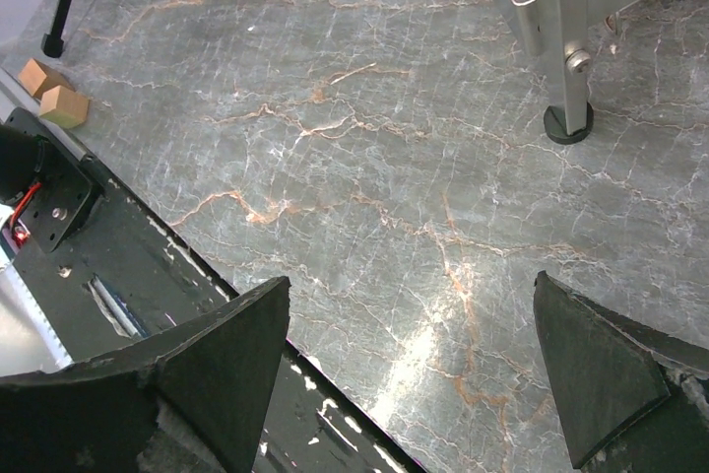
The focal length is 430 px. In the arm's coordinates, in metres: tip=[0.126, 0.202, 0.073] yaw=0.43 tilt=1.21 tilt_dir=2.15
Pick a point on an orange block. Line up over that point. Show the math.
Orange block: pixel (65, 105)
Going straight down, the gripper lands at: (465, 308)
Offset right in the image ≈ -0.362 m
Offset up in the image ≈ 0.199 m
Image right, in the arm's axes = (cos(yaw), sin(yaw)) = (cos(0.43), sin(0.43)) = (0.909, 0.417)
Image up, in the arm's axes = (-sin(yaw), cos(yaw)) = (-0.417, 0.909)
Move = offset right * image right + offset up * image up = -0.362 * (0.909, 0.417) + 0.199 * (-0.417, 0.909) = (-0.412, 0.030) m
Target = tip + move = (0.126, 0.202) + (-0.412, 0.030) = (-0.286, 0.232) m
Length of the move = sqrt((-0.412)^2 + 0.030^2) = 0.413 m
Lined up before the move (within 0.02 m)? 0.413 >= 0.02, so no
